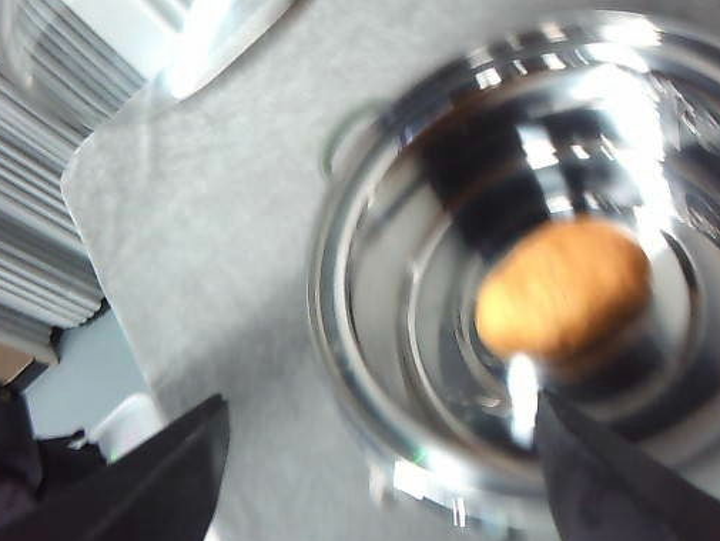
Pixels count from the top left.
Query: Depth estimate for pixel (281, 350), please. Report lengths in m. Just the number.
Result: 0.495
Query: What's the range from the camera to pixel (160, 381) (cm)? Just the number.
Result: 53.5
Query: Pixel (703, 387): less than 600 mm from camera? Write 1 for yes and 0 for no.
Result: 1
